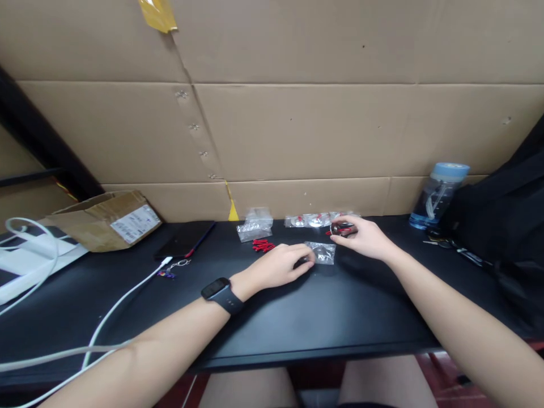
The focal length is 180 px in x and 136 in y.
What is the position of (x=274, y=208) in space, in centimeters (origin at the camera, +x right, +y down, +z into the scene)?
(1.0, 1.9, 56.8)

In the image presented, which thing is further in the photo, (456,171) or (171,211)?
(171,211)

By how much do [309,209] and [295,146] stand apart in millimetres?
250

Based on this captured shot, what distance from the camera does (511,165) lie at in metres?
0.317

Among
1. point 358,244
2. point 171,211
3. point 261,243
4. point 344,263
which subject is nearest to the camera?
point 358,244

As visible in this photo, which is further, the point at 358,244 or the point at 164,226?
the point at 164,226

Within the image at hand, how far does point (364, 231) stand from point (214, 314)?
285 mm

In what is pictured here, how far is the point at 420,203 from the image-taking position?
1.399 feet

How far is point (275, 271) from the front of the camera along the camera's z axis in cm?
31.9

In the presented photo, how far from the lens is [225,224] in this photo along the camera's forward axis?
599 mm

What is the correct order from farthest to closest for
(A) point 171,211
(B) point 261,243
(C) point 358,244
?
(A) point 171,211, (B) point 261,243, (C) point 358,244

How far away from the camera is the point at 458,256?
341mm

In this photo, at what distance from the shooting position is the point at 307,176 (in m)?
0.491

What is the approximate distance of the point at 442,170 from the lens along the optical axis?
13.48 inches

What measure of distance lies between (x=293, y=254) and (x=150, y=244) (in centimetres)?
42.8

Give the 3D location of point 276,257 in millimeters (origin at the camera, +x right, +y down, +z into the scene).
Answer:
(10, 128, 335)

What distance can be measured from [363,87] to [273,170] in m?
0.318

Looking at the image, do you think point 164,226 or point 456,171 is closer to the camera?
point 456,171

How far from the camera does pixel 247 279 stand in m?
0.310

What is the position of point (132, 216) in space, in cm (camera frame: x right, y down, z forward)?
(-34.3, 4.1, 54.8)

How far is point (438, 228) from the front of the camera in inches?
16.11

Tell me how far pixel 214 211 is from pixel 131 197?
0.646 feet

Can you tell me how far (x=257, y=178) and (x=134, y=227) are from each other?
1.141ft
